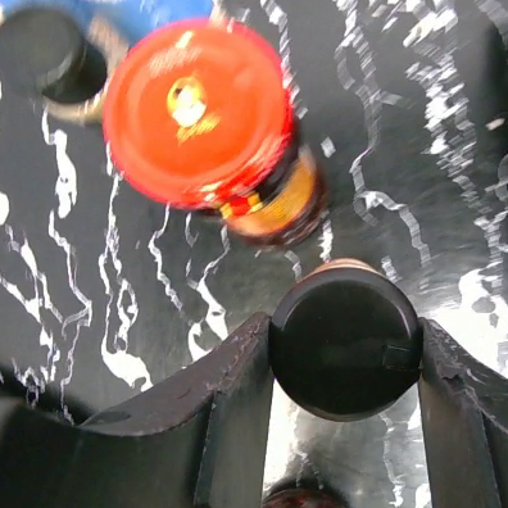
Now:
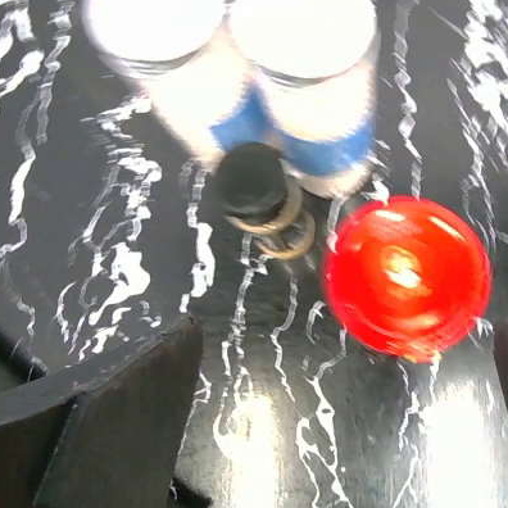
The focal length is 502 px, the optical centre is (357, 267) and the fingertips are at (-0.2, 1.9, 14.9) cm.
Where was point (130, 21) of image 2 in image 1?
out of view
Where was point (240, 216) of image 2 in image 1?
[49, 94]
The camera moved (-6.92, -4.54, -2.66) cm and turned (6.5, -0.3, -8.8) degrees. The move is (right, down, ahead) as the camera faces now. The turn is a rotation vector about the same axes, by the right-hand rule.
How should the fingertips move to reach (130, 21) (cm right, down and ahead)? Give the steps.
Same point in image 1: out of view, so can't triangulate
Depth ≈ 21.8 cm
Right of the camera ≈ -10.0 cm
Down from the camera ≈ -10.9 cm
From the fingertips = (right, down, depth) - fingertips = (-10.0, -10.9, 21.8) - (-0.2, 1.9, 14.9) = (-9.8, -12.8, 6.9) cm
Between the fingers? no
